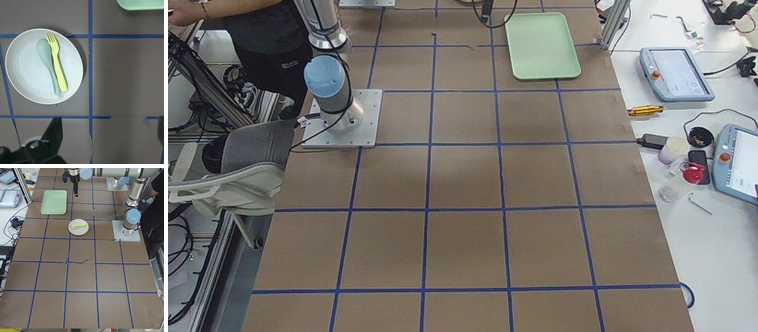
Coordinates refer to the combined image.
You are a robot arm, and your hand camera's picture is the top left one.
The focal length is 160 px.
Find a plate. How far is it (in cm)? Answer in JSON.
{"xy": [25, 72], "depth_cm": 43.5}
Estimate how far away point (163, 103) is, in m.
0.467
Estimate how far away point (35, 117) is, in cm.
48.9
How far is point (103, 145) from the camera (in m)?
0.520
